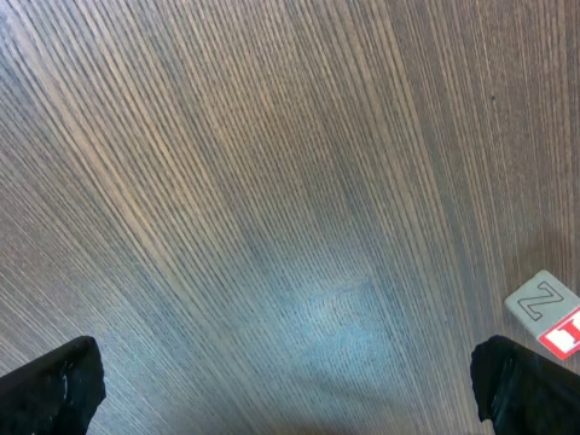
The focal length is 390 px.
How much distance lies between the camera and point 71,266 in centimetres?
18.5

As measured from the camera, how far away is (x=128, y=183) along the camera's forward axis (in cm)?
17.0

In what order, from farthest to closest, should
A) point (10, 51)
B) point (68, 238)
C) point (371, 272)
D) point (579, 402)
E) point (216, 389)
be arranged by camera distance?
point (216, 389)
point (371, 272)
point (68, 238)
point (10, 51)
point (579, 402)

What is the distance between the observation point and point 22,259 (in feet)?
0.59

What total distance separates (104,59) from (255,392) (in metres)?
0.20

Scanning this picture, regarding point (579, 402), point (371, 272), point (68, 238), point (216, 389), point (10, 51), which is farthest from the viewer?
point (216, 389)

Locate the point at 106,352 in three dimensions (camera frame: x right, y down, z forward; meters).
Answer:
(-0.098, 0.072, 0.211)

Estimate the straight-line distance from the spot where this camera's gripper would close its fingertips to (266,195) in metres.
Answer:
0.10

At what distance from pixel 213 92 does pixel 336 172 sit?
6.3 cm

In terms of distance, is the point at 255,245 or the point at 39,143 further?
the point at 255,245

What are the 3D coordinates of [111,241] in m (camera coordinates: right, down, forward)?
(-0.082, 0.011, 0.181)

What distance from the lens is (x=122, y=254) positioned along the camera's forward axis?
0.606 ft

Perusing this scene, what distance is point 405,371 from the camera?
245mm

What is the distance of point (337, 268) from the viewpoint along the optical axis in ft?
0.67

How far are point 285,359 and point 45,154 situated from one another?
0.16 metres

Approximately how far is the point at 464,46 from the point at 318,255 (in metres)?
0.11

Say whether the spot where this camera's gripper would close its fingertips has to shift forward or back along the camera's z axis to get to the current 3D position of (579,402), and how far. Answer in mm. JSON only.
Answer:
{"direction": "back", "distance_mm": 32}

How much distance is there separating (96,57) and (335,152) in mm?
101

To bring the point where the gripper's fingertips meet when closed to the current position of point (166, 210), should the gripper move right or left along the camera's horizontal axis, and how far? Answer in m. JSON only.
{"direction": "left", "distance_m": 0.056}

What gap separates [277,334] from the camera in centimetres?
21.8

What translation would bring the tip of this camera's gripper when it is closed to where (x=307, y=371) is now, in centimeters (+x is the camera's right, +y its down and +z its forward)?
(1.0, 5.9, 14.0)

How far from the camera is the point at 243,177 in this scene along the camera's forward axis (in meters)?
0.17

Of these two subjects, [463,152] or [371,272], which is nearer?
[463,152]

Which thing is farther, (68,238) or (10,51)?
(68,238)

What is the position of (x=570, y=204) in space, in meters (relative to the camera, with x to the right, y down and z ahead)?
(0.147, -0.007, 0.202)

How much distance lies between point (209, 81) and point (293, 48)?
0.04 metres

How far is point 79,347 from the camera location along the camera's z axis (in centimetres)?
8.7
